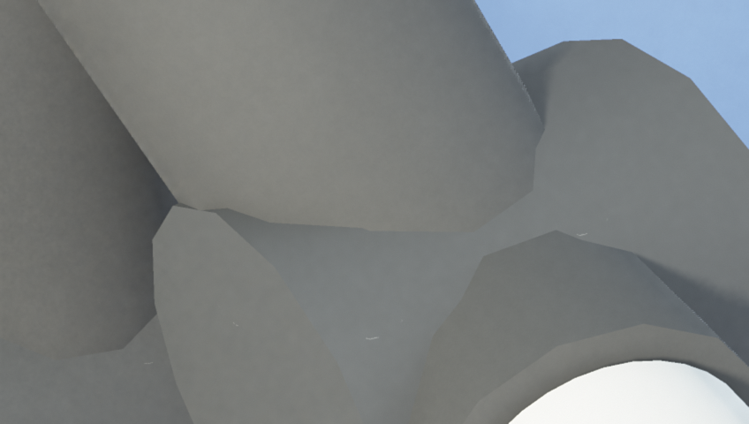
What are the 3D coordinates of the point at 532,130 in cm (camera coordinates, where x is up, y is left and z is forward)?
(1.7, -3.3, 33.5)

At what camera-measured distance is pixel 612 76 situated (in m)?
0.36

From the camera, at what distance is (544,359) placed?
0.943 feet

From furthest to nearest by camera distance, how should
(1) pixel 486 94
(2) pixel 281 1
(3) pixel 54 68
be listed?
(3) pixel 54 68
(1) pixel 486 94
(2) pixel 281 1

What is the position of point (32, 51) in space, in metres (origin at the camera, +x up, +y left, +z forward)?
(0.034, 0.074, 0.340)

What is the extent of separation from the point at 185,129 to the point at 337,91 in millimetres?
32

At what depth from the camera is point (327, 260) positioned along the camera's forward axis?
1.013 ft

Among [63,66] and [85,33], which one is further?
[63,66]

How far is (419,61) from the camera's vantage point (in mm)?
312

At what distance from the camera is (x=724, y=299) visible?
13.32 inches

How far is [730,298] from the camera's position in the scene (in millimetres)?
339

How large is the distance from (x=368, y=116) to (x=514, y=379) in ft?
0.20

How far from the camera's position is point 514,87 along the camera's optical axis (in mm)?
334

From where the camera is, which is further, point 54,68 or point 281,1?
point 54,68

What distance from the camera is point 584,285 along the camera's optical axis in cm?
30.4

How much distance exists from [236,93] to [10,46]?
2.42 inches

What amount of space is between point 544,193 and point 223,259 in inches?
2.67

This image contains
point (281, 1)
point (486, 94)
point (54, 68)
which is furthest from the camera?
point (54, 68)

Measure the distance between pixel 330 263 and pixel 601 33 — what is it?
2.45 meters

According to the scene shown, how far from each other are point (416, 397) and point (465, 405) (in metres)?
0.02

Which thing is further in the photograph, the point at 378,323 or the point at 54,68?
the point at 54,68

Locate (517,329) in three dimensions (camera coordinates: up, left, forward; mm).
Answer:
(-22, -27, 296)

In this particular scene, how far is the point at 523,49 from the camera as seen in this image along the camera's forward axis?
267.4cm
